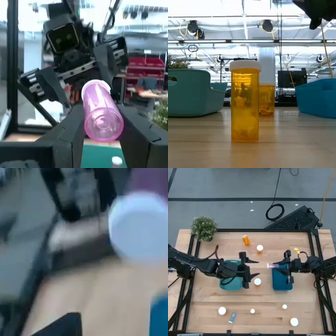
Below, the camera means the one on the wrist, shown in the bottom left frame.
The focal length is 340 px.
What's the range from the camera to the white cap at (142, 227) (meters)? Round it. About 0.13 meters.
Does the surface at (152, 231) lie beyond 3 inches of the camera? yep
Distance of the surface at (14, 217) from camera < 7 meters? yep
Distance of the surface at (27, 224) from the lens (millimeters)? Depth: 3252 millimeters.
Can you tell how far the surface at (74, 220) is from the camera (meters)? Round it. About 0.28 meters.
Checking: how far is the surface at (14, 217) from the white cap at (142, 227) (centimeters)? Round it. 351 centimeters or so.
